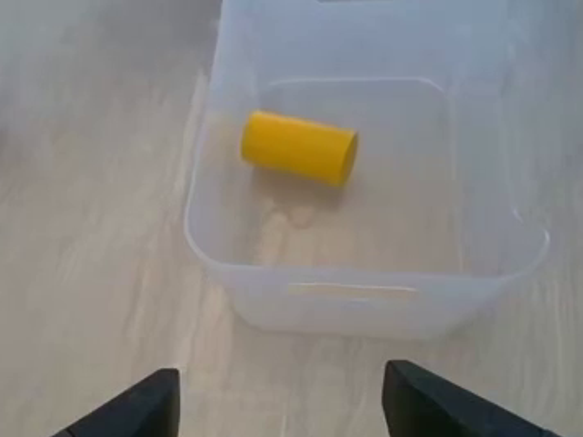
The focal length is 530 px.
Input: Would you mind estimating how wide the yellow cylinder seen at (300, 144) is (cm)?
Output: Best guess: 3.0cm.
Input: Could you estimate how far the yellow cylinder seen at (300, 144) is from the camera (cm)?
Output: About 29.1cm.
